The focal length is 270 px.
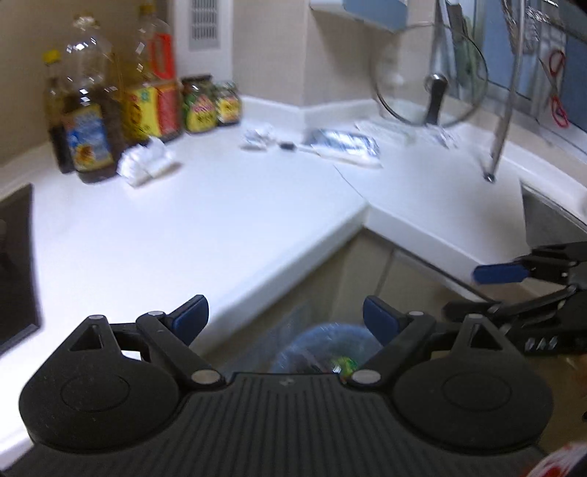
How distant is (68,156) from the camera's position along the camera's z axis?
37.8 centimetres

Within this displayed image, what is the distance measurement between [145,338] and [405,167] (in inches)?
18.09

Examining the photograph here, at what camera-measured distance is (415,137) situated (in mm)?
540

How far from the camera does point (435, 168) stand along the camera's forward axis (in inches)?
17.56

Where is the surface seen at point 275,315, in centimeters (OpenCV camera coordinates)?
(-1.2, 10.4, 33.2)

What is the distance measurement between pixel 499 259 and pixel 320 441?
1.088 ft

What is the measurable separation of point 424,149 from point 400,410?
1.967 feet

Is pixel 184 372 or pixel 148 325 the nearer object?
pixel 184 372

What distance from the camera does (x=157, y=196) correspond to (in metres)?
0.329

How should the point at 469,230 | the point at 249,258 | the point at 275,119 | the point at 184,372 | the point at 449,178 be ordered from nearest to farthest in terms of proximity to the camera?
1. the point at 184,372
2. the point at 249,258
3. the point at 469,230
4. the point at 449,178
5. the point at 275,119

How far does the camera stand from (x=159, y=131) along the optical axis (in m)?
0.457

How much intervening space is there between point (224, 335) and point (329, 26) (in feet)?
1.792

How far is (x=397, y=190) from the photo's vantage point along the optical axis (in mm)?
364

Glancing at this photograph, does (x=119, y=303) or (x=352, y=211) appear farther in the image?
(x=352, y=211)

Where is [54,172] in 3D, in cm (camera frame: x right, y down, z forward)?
(-47.6, -12.3, 40.3)

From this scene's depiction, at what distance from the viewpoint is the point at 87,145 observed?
318 mm

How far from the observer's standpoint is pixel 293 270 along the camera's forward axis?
260 millimetres

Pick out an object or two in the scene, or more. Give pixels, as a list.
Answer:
- clear glass pot lid (429, 70)
